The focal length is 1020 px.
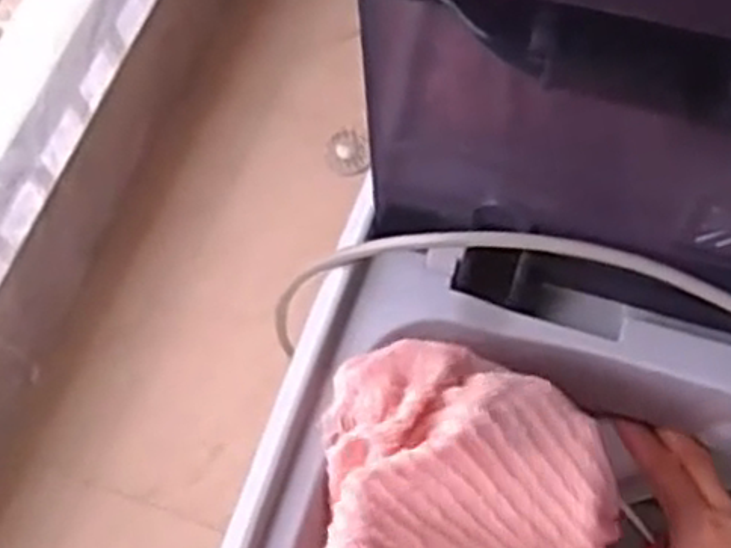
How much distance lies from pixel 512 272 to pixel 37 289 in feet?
3.416

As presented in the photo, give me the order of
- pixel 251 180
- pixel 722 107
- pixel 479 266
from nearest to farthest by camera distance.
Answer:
pixel 722 107, pixel 479 266, pixel 251 180

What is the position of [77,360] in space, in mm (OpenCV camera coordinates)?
(-395, 120, 1448)

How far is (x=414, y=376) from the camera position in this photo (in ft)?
1.463

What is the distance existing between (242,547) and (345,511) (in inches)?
2.11

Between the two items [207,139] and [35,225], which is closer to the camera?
[35,225]

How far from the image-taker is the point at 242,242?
59.26 inches

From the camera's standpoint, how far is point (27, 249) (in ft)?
4.519

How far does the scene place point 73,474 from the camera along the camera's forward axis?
140.7 cm

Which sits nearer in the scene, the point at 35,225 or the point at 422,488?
the point at 422,488

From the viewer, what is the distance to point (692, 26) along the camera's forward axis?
33.3 centimetres

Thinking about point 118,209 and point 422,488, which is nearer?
point 422,488

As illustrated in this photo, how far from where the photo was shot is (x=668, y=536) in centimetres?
50.6

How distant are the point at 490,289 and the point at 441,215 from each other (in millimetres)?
43

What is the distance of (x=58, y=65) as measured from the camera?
148.5 centimetres

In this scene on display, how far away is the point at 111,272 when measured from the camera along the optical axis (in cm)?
148.7

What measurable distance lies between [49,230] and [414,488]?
1.080 m

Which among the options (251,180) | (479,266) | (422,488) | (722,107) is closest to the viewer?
(722,107)

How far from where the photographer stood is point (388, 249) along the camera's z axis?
0.493 m

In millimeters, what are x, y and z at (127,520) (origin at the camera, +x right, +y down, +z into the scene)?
(-323, 336, 1417)

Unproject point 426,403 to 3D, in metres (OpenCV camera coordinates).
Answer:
(0.027, 0.056, 0.441)

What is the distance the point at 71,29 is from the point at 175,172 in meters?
0.248

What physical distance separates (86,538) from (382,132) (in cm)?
105.2
